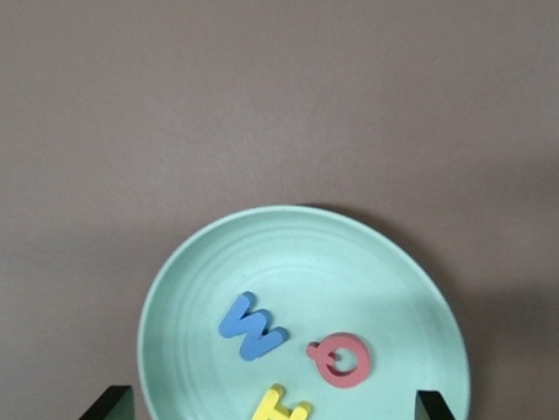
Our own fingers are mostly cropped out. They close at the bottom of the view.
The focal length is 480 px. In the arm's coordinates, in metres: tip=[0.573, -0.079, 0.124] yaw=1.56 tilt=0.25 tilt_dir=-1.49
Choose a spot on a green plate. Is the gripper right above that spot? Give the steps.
Green plate: at (328, 276)
Spot straight below the gripper: (339, 314)
Offset right in the picture: about -0.006 m
Offset up in the picture: about 0.023 m
Picture right, in the arm's axes = (cos(yaw), sin(yaw)) = (cos(1.56), sin(1.56)) = (0.011, 1.000)
Picture up, in the arm's axes = (-sin(yaw), cos(yaw)) = (-1.000, 0.011)
Move = offset right * picture right + offset up * picture up = -0.006 * (0.011, 1.000) + 0.023 * (-1.000, 0.011) = (-0.023, -0.006) m
Target = tip + move = (0.573, -0.079) + (-0.023, -0.006) = (0.550, -0.085) m
Distance to move = sqrt((-0.023)^2 + (-0.006)^2) = 0.024 m
Lined up (within 0.02 m)? 0.024 >= 0.02, so no
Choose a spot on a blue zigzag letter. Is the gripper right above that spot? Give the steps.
Blue zigzag letter: at (237, 323)
Spot straight below the gripper: (339, 314)
Offset right in the picture: about -0.065 m
Offset up in the picture: about -0.009 m
Picture right, in the arm's axes = (cos(yaw), sin(yaw)) = (cos(1.56), sin(1.56)) = (0.011, 1.000)
Picture up, in the arm's axes = (-sin(yaw), cos(yaw)) = (-1.000, 0.011)
Move = offset right * picture right + offset up * picture up = -0.065 * (0.011, 1.000) + (-0.009) * (-1.000, 0.011) = (0.008, -0.065) m
Target = tip + move = (0.573, -0.079) + (0.008, -0.065) = (0.581, -0.144) m
Distance to move = sqrt(0.008^2 + (-0.065)^2) = 0.065 m
Lined up (within 0.02 m)? 0.065 >= 0.02, so no
